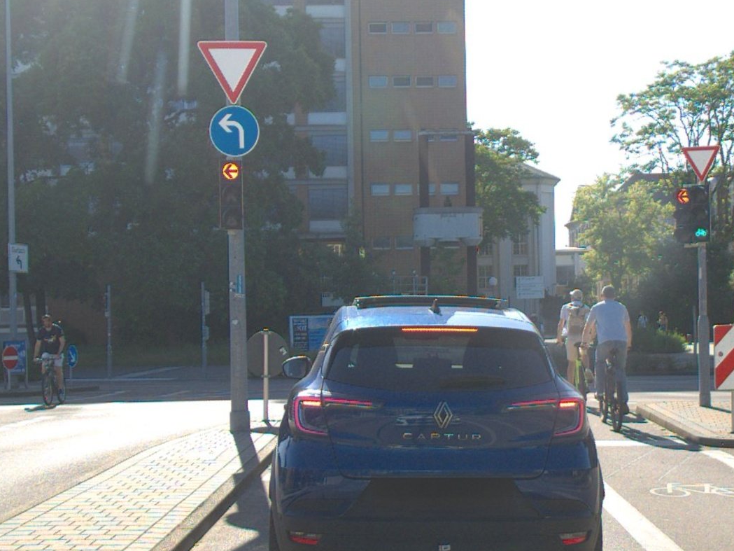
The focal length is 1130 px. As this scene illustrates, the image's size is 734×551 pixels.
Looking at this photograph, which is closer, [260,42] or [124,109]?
[260,42]

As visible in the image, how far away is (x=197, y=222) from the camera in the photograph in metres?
55.2

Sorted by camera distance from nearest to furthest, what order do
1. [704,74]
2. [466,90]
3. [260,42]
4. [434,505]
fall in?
[434,505]
[260,42]
[704,74]
[466,90]

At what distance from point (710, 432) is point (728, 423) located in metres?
0.36

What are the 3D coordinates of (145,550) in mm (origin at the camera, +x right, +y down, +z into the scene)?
(-1332, 1576, 6848)

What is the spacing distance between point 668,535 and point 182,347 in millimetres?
50326

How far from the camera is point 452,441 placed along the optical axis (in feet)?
18.3

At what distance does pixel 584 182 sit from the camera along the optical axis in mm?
77728

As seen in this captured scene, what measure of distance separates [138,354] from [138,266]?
470 cm

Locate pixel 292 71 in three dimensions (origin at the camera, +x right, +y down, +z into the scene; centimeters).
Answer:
(-358, -946, 5572)

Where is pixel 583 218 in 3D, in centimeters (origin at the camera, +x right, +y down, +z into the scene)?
(1518, -378, 7868)

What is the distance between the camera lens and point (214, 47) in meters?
14.0

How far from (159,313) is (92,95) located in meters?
11.8

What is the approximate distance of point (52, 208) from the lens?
162ft

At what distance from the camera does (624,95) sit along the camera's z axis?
224 feet

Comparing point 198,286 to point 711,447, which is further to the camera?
point 198,286

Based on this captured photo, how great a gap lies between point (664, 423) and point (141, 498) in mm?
8661

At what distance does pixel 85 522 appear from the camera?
7.75m

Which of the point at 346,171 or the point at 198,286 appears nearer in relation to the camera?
the point at 198,286

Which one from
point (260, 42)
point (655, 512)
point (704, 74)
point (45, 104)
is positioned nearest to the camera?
point (655, 512)

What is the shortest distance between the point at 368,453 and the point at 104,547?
221cm

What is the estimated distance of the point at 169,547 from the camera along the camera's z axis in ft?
22.8

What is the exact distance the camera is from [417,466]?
558 cm
